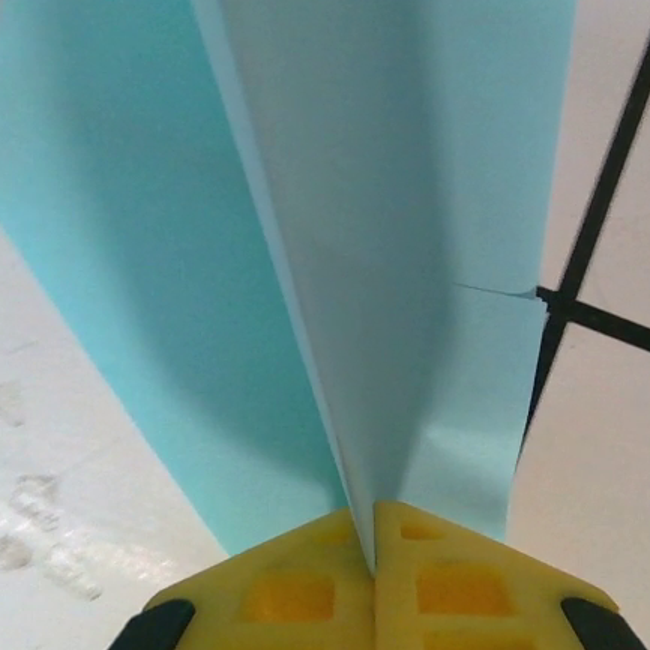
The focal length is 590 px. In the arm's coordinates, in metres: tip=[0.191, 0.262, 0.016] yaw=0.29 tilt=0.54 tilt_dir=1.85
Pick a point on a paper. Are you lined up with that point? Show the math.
Paper: pixel (376, 179)
Going straight down, the gripper lands at: (372, 524)
Gap right in the picture ≈ 0.002 m
Gap up in the picture ≈ 0.060 m
Picture right, in the arm's axes = (cos(yaw), sin(yaw)) = (cos(0.29), sin(0.29)) = (0.958, 0.286)
Picture up, in the arm's axes = (-sin(yaw), cos(yaw)) = (-0.286, 0.958)
Move = gap right × picture right + gap up × picture up = 0.002 × (0.958, 0.286) + 0.060 × (-0.286, 0.958) = (-0.015, 0.058) m
Goal = tip + move = (0.191, 0.262) + (-0.015, 0.058) = (0.176, 0.320) m
Length of the move = √((-0.015)² + 0.058²) = 0.060 m
Lined up (within 0.02 m)? 0.060 ≥ 0.02, so no
